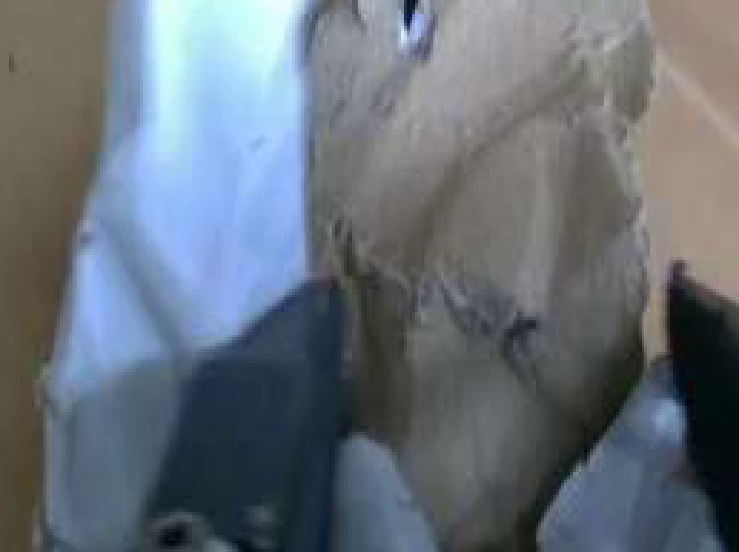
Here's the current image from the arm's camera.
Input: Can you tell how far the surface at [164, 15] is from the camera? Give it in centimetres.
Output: 13.6 cm.
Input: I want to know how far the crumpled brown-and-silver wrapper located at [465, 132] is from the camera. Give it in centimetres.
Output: 14.4 cm.
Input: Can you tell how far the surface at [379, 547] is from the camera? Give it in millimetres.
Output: 123 mm.
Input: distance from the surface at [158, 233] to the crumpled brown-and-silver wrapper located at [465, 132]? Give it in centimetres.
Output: 4.8 cm.
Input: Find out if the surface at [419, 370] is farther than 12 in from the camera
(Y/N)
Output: N.
